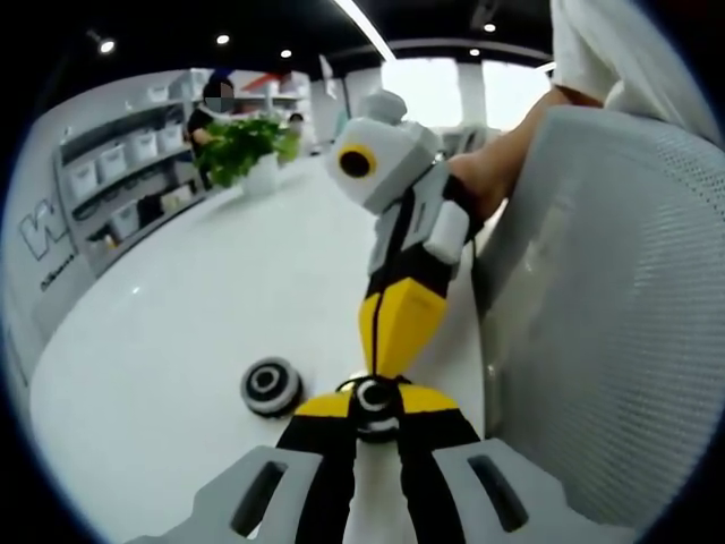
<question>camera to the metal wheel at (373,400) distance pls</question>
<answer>0.118 m</answer>
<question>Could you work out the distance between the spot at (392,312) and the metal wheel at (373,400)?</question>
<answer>0.051 m</answer>
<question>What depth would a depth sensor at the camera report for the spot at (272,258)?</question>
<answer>0.312 m</answer>
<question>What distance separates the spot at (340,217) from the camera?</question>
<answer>0.410 m</answer>
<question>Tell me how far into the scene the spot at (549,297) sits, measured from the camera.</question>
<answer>0.131 m</answer>
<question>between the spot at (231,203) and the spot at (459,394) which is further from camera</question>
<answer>The spot at (231,203)</answer>
